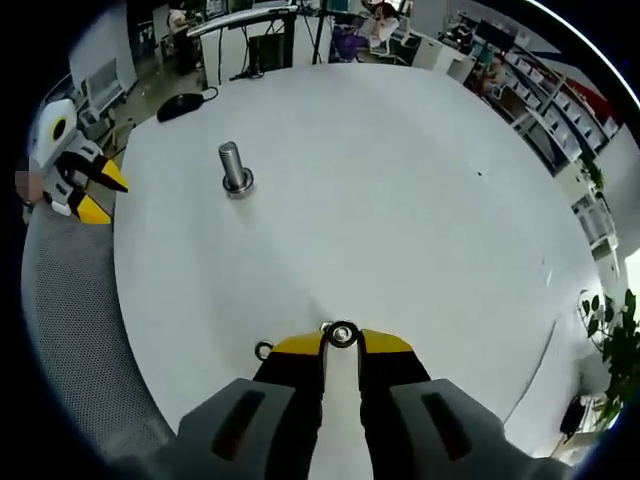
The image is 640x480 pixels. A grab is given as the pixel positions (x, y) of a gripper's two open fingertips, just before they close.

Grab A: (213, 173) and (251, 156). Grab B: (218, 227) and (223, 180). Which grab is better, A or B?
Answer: A

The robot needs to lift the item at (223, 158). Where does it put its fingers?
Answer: [[218, 177], [248, 159]]

